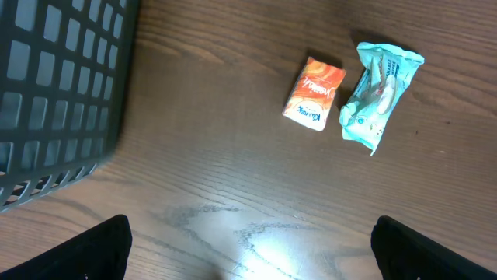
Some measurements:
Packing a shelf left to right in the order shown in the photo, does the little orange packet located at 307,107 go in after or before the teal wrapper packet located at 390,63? before
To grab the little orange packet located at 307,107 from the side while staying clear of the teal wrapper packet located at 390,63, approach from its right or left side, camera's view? left
